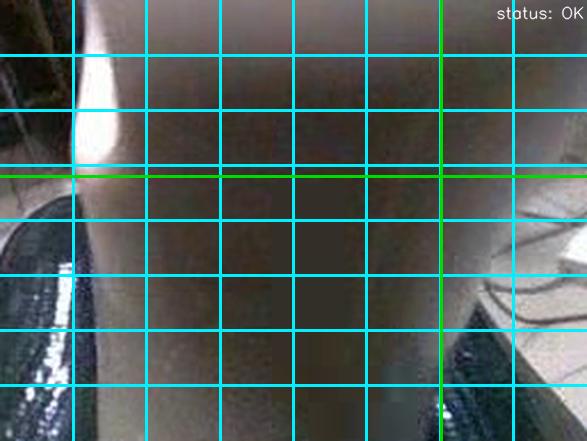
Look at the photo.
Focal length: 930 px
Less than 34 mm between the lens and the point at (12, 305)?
no
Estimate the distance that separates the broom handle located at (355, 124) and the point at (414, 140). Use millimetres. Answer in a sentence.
That's roughly 4 mm.
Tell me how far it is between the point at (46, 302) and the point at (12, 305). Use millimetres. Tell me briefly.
Looks like 3 mm.
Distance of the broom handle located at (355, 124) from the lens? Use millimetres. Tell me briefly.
Looks like 51 mm.
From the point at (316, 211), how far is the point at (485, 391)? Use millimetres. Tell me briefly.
Best guess: 20 mm.
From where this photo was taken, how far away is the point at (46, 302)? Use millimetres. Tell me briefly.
63 mm, roughly.
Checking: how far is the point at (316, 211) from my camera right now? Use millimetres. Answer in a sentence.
That's 55 mm.
